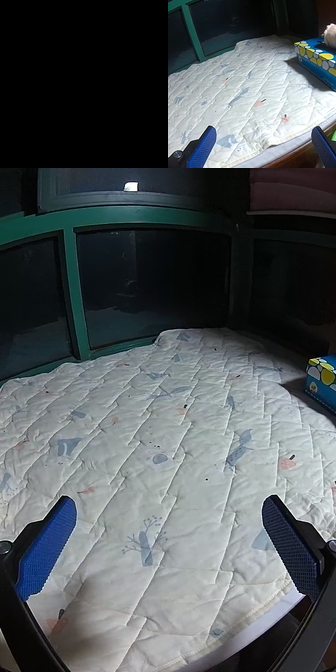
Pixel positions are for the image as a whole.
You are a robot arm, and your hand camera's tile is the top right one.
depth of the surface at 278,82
15.8in.
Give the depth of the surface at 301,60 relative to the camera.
17.4in.
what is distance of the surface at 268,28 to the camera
34.6in.
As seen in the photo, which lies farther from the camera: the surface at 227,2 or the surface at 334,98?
The surface at 227,2.
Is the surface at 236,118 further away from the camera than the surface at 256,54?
Nope.
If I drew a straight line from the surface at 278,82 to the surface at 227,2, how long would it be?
25.8in.
